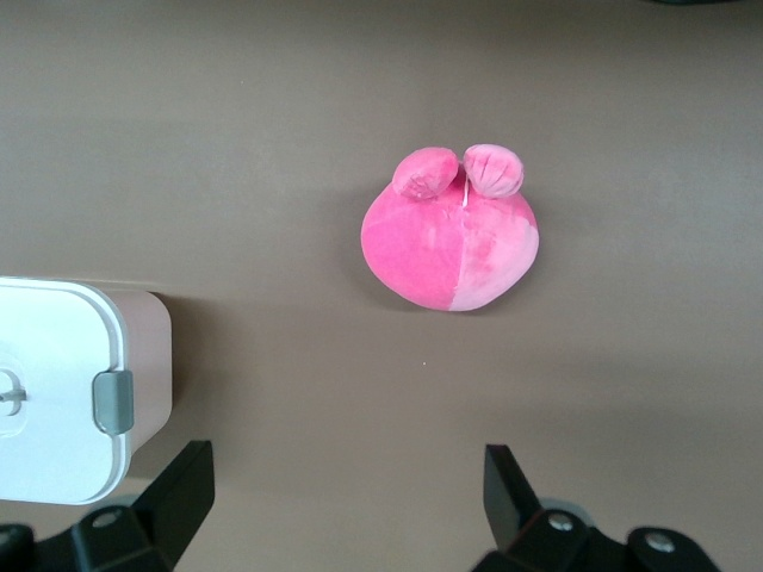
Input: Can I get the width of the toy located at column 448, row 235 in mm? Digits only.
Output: 181
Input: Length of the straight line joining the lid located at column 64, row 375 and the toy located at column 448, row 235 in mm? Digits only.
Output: 409
